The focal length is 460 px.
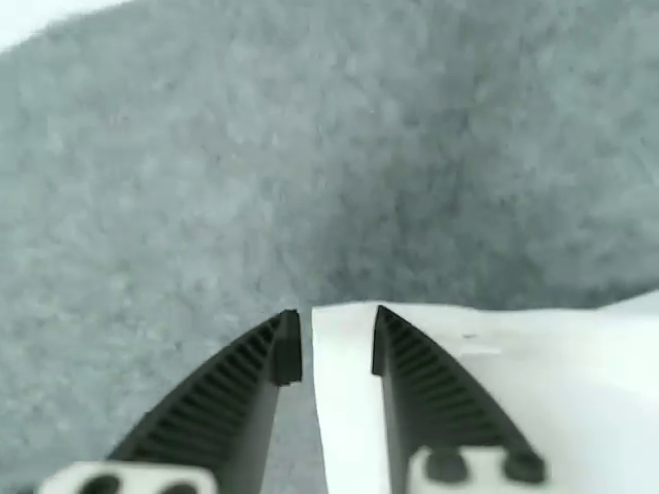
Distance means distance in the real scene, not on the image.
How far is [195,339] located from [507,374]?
11.7cm

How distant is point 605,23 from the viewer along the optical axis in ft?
0.59

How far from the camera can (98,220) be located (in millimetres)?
203

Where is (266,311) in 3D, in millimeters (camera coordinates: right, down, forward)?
(-24, 25, 183)

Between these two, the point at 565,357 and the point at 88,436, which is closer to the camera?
the point at 565,357

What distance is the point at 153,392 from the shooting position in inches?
7.29

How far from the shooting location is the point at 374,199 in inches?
7.22

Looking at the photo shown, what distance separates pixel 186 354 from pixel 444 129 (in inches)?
5.33

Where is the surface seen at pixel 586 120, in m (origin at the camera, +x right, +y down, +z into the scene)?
(0.096, -0.048, 0.174)

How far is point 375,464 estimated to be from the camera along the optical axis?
0.545ft

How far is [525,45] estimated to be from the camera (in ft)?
0.60

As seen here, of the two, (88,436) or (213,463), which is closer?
(213,463)

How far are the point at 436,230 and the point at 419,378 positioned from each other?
8.6 centimetres

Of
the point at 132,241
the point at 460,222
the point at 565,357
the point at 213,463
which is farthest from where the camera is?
the point at 132,241

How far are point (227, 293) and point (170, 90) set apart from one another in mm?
96

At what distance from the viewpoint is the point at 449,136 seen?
7.18 inches

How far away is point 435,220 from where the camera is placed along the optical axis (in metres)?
0.18

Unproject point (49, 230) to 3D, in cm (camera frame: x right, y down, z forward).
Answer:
(-12.3, -0.8, 20.6)

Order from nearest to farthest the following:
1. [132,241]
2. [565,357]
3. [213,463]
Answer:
[213,463] → [565,357] → [132,241]

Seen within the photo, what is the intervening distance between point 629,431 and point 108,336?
19.3cm

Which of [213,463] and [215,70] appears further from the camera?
[215,70]

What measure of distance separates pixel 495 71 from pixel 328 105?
6.7 centimetres

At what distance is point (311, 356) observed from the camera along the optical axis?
172 millimetres
